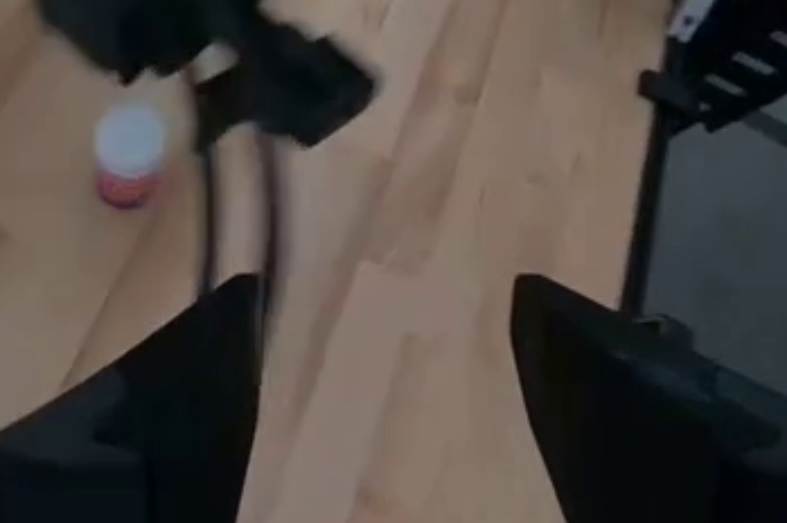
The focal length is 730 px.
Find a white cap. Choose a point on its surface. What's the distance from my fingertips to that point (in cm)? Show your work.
Where the fingertips would meet: pixel (397, 313), depth ≈ 11.0 cm
White cap: pixel (131, 125), depth ≈ 40.2 cm
Forward = object depth − fingertip depth = 40.2 − 11.0 = 29.2 cm
Right of the fingertips ≈ -11.9 cm
Down from the fingertips ≈ -5.2 cm
Total distance = √(forward² + right² + down²) = √(29.2² + (-11.9)² + (-5.2)²) = 32.0 cm
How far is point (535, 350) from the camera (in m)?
0.097
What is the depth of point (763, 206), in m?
1.757
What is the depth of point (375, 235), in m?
0.506
